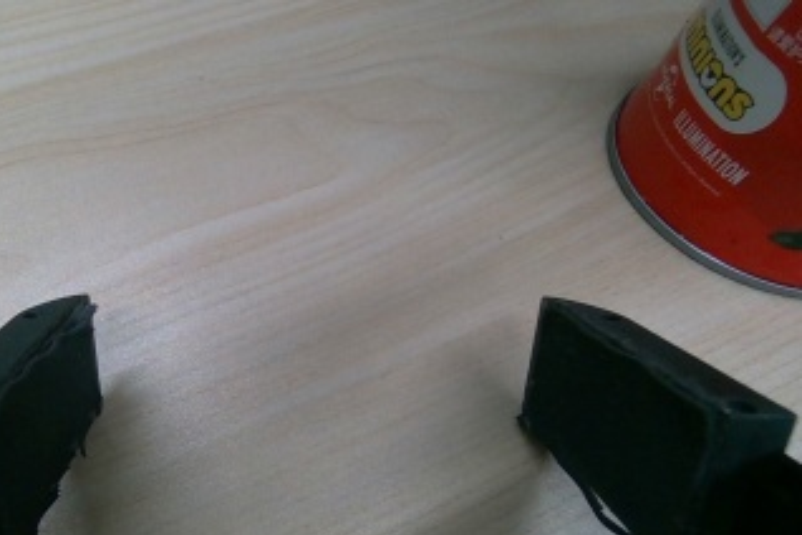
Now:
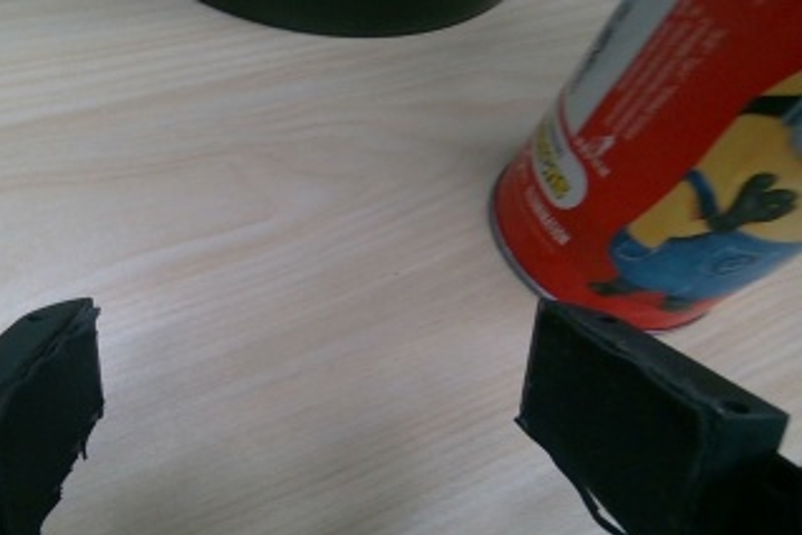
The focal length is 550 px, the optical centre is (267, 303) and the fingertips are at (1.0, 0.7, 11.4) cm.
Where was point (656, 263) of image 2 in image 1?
out of view
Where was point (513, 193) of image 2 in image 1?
[649, 124]
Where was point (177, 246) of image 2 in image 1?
[225, 217]
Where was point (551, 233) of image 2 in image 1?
[716, 170]
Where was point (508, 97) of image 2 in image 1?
[612, 16]
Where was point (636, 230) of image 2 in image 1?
out of view
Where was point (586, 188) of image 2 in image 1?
[785, 98]
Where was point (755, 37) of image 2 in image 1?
out of view
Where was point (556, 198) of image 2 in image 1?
[728, 120]
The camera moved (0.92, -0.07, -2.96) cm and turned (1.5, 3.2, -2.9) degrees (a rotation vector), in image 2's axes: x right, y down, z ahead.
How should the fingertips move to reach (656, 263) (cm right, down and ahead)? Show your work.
Match in image 1: out of view, so can't triangulate
Depth ~ 12.5 cm
Right of the camera ~ 9.0 cm
Down from the camera ~ -0.9 cm
Offset = (right, down, depth) - fingertips = (9.0, -0.9, 12.5) - (1.0, 0.7, 11.4) = (8.0, -1.6, 1.1) cm
Would the fingertips close on that exact spot? no
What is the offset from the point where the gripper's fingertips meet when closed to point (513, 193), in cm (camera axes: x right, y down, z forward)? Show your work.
Match in image 1: (649, 124)
Lens distortion: small
Corrected for the turn = (649, 124) rotated by (-1.5, -3.2, 2.9) degrees = (610, 164)
Disparity in x = 610 - 513 = 97 px
Pixels from centre = 610 - 267 = 343 px
Depth = (focal length * move right - pixels from centre * move ahead) / disparity = (550 * 0.92 - 343 * (-2.96)) / 97 = (506 - (-1015.28)) / 97 = 1521.28 / 97 = 15.7 cm
Right of the camera = (x - centre x) * depth / focal length = (513 - 267) * 15.7 / 550 = 7.0 cm
Down from the camera = (y - centre y) * depth / focal length = (193 - 303) * 15.7 / 550 = -3.1 cm
Offset = (right, down, depth) - fingertips = (7.0, -3.1, 15.7) - (1.0, 0.7, 11.4) = (6.0, -3.8, 4.3) cm
Would the fingertips close on that exact spot? no
